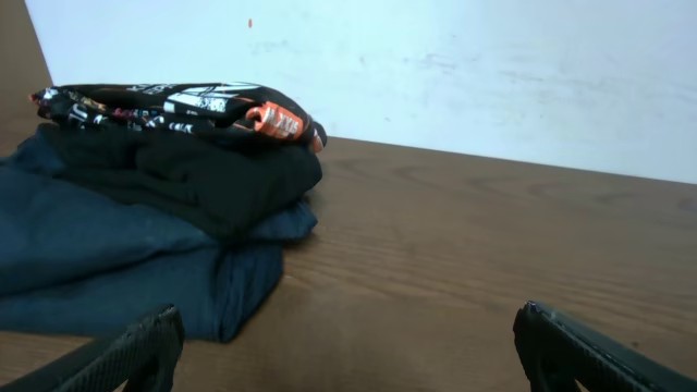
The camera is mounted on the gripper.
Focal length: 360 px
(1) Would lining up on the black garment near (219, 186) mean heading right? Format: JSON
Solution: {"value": false}
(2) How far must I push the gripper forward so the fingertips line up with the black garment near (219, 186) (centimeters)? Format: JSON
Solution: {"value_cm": 16.6}
